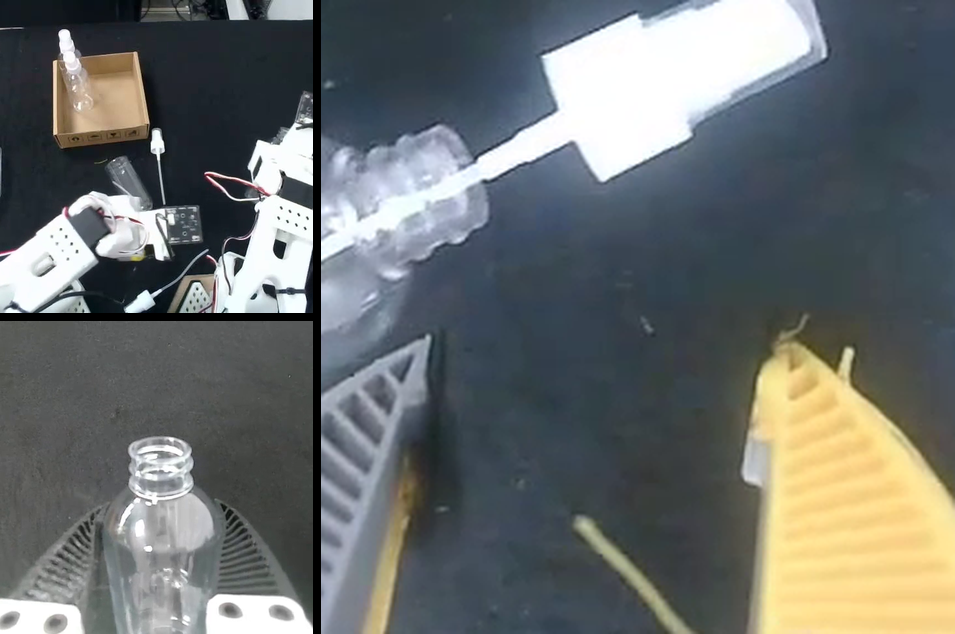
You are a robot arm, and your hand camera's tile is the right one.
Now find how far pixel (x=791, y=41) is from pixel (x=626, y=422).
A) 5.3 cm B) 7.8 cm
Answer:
B
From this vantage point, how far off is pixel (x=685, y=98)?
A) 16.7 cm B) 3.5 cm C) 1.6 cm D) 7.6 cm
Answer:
A
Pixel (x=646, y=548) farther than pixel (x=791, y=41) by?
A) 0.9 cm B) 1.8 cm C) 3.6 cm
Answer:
C
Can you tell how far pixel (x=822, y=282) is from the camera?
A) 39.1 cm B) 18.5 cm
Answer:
B
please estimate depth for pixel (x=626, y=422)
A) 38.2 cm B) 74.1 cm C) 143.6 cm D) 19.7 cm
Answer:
D
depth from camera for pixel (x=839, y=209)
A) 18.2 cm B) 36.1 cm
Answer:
A
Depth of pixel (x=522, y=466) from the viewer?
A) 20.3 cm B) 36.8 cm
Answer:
A
